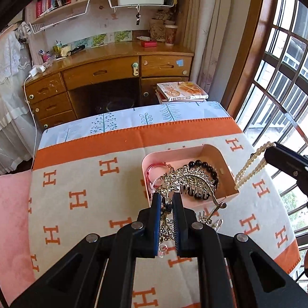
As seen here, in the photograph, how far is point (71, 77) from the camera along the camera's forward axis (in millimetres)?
724

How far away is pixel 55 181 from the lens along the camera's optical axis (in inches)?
12.08

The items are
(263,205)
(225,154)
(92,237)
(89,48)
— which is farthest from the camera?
(89,48)

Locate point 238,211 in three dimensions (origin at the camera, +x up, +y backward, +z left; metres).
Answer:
(-0.128, -0.269, -0.189)

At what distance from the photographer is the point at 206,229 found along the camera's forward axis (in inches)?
2.75

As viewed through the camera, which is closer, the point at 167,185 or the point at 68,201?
the point at 167,185

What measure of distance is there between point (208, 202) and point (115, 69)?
0.876 meters

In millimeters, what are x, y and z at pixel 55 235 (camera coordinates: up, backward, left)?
(-174, -230, 222)

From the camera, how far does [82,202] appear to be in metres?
0.281

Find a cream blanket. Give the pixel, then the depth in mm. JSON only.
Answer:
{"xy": [89, 190], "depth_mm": 299}

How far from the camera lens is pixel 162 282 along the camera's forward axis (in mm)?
189

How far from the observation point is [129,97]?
109.5 cm

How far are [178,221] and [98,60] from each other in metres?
0.922

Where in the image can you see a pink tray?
[212, 200]

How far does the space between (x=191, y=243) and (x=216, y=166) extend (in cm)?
28.3

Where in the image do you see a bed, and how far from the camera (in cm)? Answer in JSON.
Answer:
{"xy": [53, 137], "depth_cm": 39.4}

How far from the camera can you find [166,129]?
0.407 metres

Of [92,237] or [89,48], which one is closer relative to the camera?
[92,237]

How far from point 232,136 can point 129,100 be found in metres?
0.945

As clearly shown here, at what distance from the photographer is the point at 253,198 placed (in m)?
0.284
